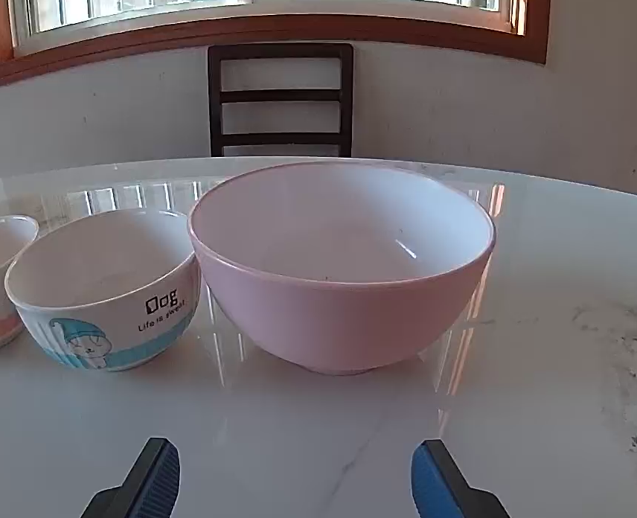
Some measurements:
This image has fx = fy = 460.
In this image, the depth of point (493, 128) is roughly 109.4 centimetres.
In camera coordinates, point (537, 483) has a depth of 16.9 centimetres.
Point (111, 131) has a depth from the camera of 108.4 centimetres.
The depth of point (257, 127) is 108.9 centimetres.
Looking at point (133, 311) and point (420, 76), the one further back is point (420, 76).
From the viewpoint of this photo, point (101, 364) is 20.0 centimetres away.
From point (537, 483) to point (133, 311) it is 19.7 centimetres.
